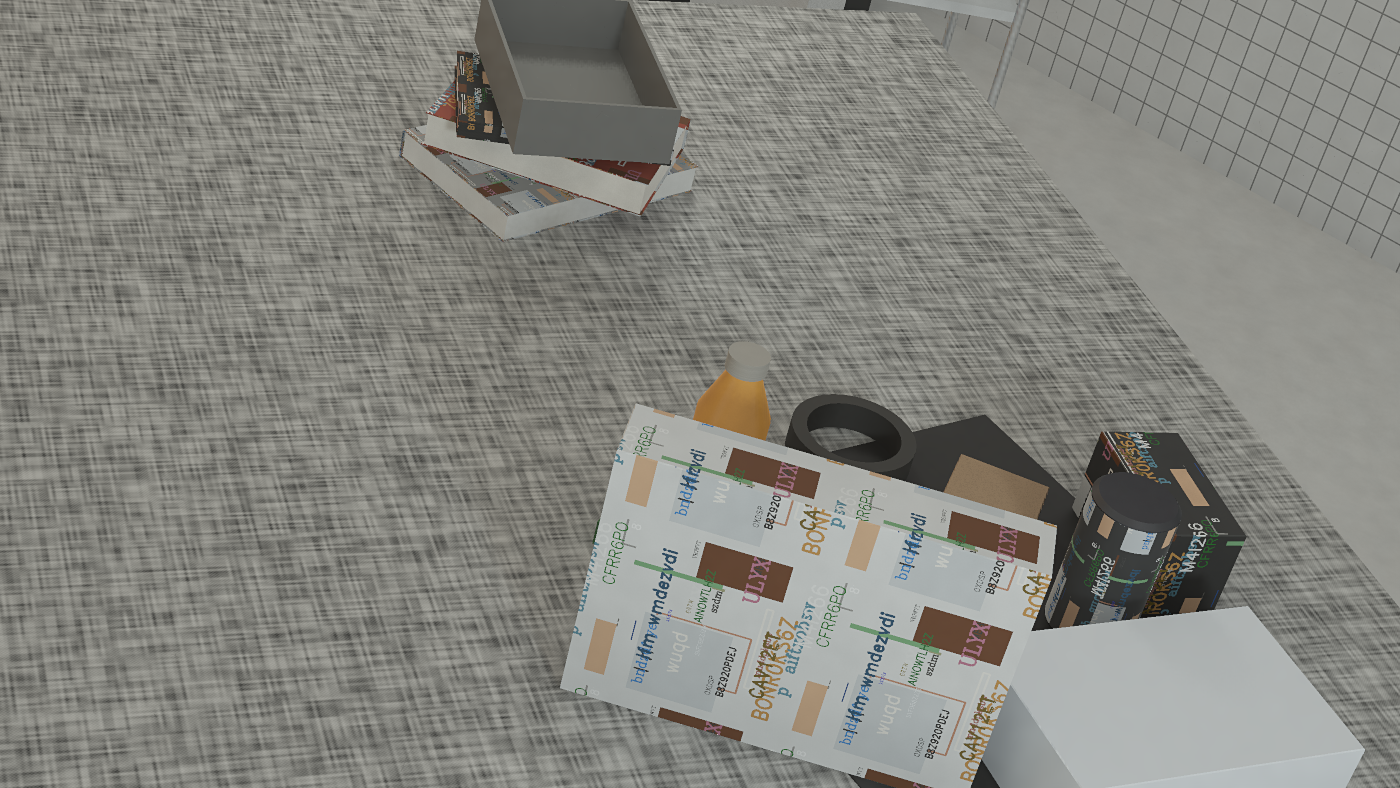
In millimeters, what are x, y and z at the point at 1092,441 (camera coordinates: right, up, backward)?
(324, -39, -1900)

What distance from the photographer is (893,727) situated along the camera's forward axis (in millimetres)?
1482

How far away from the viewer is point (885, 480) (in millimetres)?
1441

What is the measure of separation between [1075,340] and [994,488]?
0.31m

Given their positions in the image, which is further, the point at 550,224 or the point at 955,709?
the point at 550,224

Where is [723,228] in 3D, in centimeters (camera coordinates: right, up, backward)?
(2.1, 14.8, -205.6)

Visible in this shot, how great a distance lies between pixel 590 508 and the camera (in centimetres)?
168.5

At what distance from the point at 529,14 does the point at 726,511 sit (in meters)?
0.80

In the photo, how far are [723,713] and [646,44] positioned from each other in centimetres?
74.8

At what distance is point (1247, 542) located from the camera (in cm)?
182.9

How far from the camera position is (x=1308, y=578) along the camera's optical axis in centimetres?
180.6

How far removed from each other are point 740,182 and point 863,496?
0.76 m

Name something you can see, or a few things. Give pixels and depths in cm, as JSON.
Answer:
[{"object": "can", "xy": [1114, 552], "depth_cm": 161.5}]

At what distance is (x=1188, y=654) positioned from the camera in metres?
1.58

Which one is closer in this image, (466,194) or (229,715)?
(229,715)

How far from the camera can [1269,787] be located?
1.52 meters

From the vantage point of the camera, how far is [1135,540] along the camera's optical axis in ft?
5.27
